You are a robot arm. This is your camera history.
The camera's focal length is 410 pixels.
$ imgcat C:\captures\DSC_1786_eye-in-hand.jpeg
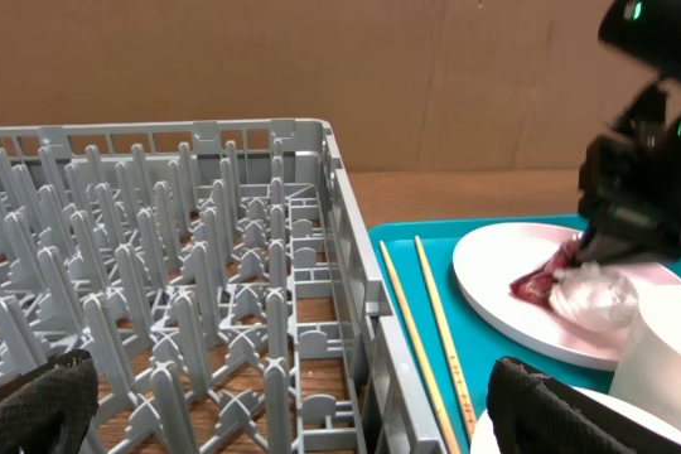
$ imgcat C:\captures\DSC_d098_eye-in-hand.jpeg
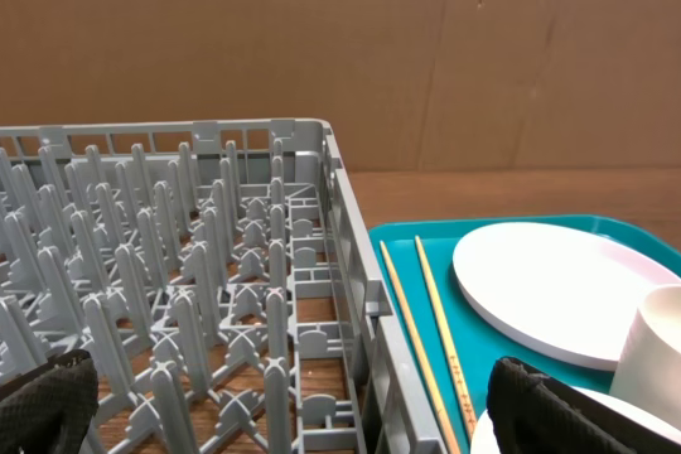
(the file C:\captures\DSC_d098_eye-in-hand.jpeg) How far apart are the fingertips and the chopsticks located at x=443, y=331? 258mm
